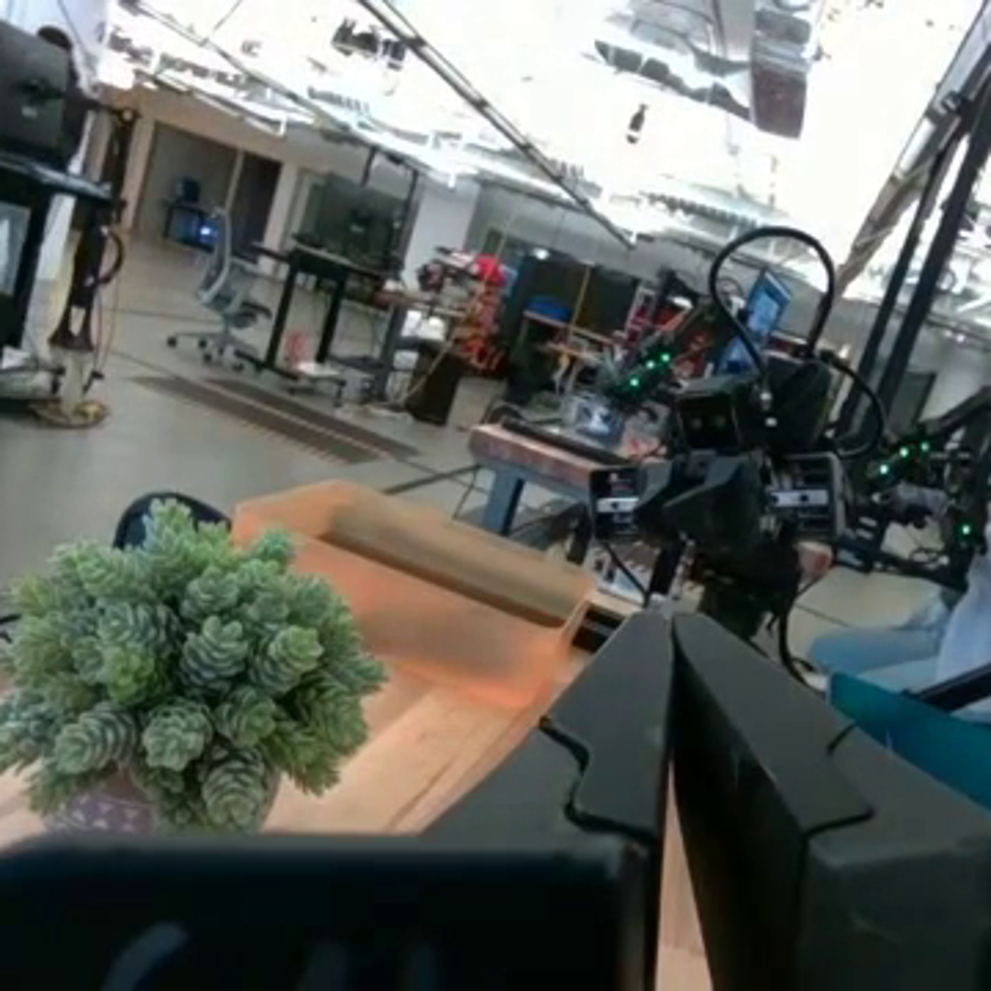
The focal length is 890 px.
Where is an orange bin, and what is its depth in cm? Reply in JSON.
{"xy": [469, 606], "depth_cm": 77.0}
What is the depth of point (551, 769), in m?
0.067
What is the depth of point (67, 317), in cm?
385.8
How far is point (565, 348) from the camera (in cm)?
501.9
